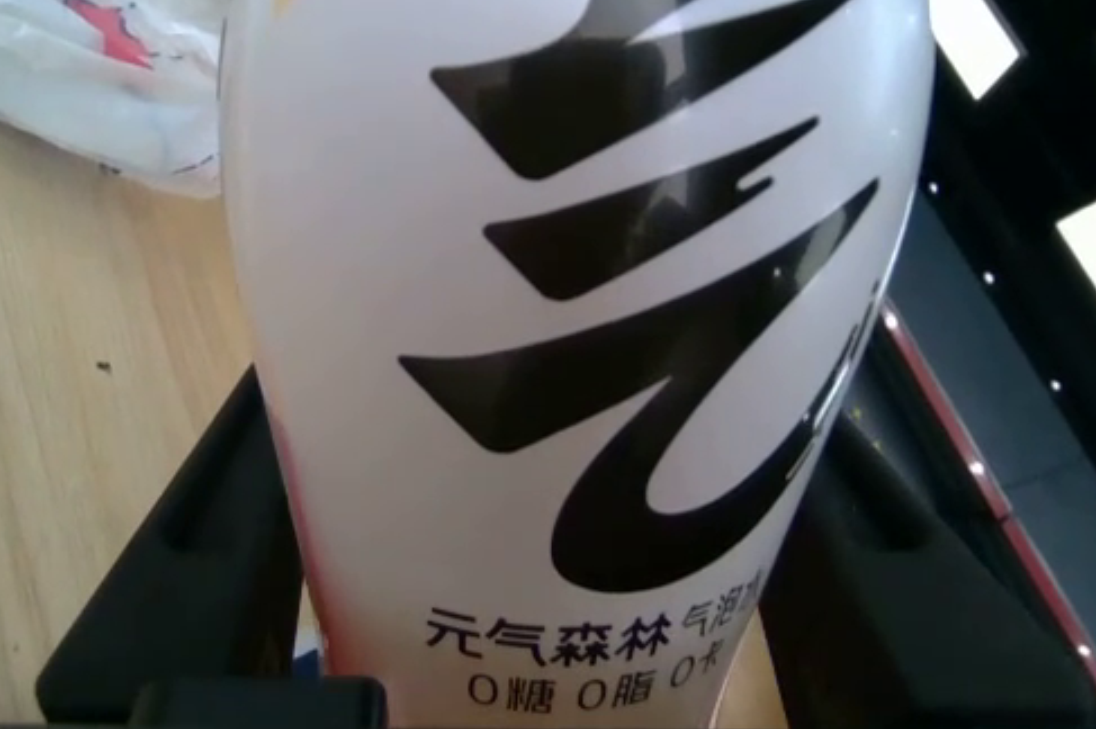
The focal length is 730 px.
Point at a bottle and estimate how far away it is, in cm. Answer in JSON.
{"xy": [570, 149], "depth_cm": 5.5}
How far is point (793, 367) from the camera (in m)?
0.066
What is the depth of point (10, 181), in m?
0.234
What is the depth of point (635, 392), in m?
0.063
